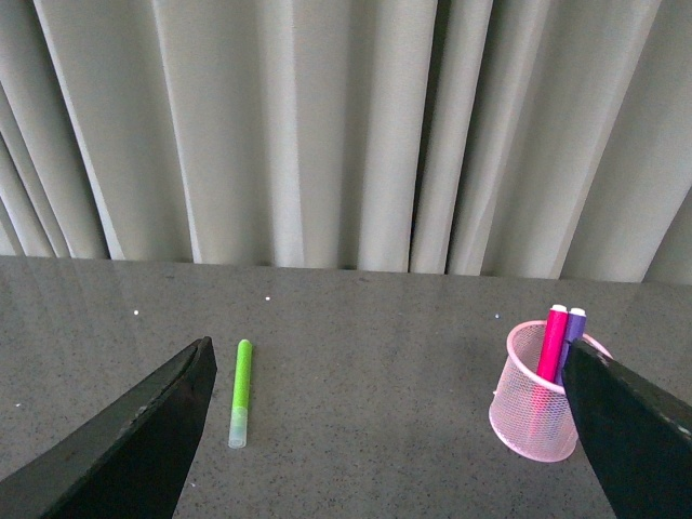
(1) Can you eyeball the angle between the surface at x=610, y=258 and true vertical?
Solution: 4 degrees
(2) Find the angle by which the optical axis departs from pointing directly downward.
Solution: 60 degrees
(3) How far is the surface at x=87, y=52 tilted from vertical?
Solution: 4 degrees
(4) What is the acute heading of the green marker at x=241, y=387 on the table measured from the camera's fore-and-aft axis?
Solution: 9 degrees
